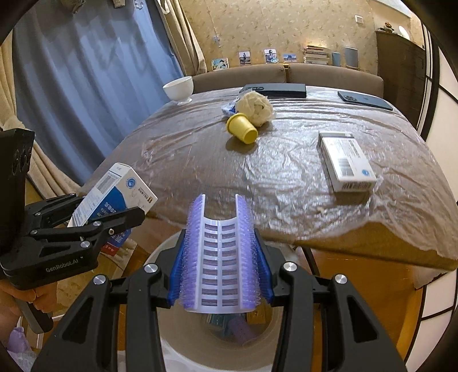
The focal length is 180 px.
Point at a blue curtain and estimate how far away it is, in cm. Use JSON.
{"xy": [86, 86], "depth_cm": 63.9}
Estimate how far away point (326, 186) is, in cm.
16.0
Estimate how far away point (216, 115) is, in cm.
33.3
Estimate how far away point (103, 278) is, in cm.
6.1
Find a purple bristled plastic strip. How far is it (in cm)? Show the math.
Location: (219, 257)
Endpoints: (183, 254), (256, 254)
Span in the image = 256 − 183 = 73 px
Physical span ≈ 3.9 cm
Distance from the camera = focal length × physical span ÷ span in the image = 180 × 3.9 ÷ 73 = 9.6 cm
